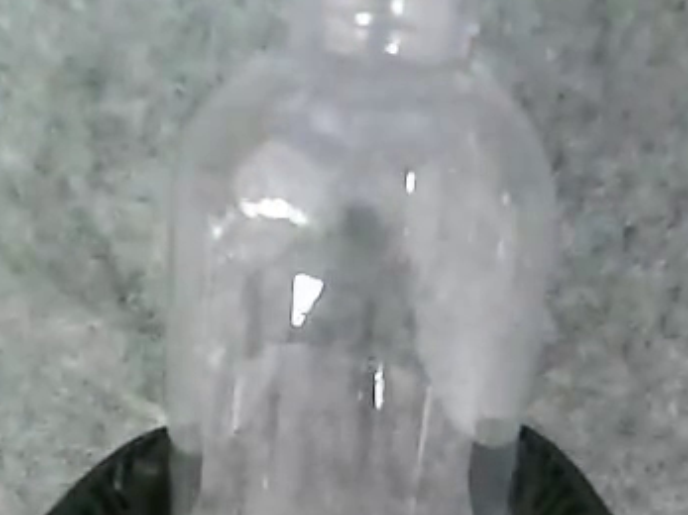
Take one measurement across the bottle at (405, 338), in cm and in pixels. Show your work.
Physical size ≈ 5.4 cm
Endpoints: (169, 330), (540, 343)
Apparent size = √((540 − 169)² + (343 − 330)²) = 371 px
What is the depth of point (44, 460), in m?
0.143
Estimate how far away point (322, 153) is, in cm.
11.5
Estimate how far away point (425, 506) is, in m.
0.133
